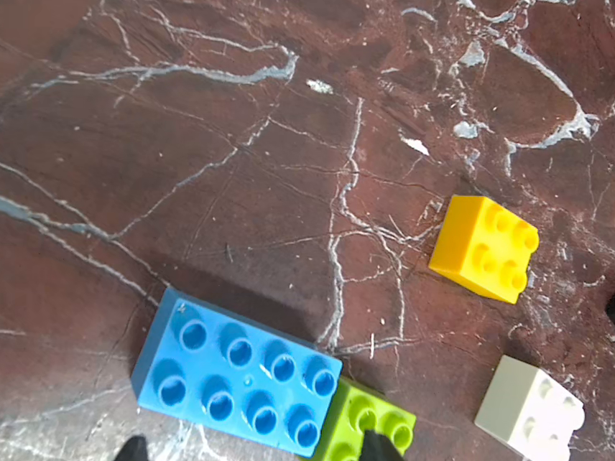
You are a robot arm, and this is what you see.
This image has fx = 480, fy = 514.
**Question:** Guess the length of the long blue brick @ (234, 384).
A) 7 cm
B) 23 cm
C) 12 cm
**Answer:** A

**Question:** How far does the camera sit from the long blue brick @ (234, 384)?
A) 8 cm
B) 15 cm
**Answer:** B

